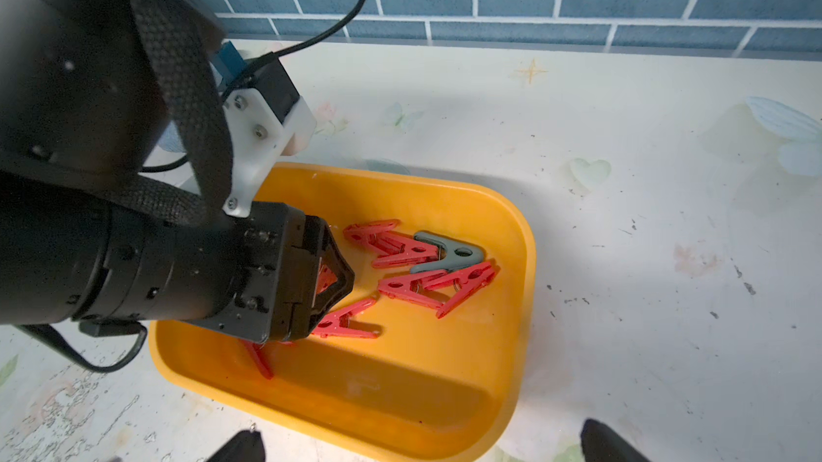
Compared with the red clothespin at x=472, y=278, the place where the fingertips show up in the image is lower.
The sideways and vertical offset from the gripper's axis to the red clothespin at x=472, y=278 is 2 inches to the right and 2 inches down.
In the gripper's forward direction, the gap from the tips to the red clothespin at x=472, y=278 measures 6 inches.
